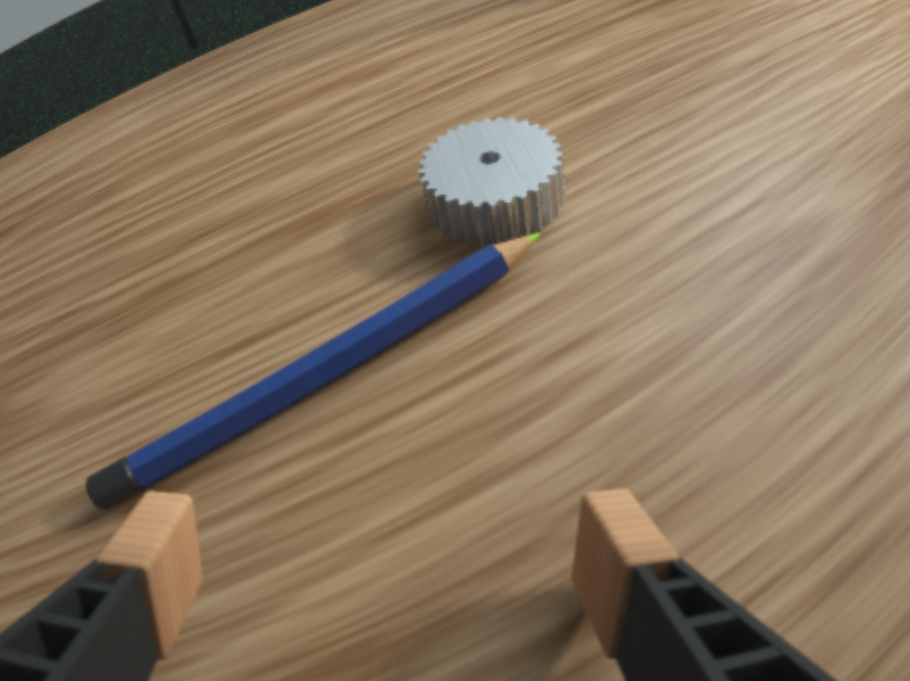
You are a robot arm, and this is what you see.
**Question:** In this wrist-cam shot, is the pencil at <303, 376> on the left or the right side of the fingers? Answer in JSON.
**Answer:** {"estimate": "left"}

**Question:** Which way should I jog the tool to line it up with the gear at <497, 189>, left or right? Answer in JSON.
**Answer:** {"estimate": "right"}

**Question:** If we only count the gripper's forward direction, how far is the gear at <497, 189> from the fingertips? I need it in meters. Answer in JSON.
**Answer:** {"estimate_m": 0.070}

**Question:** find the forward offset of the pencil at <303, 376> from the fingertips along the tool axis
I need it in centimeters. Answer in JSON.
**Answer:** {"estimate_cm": 4.4}

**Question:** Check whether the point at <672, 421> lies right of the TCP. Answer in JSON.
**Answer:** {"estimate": true}

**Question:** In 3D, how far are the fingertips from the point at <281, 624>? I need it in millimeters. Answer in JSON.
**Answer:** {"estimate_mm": 32}

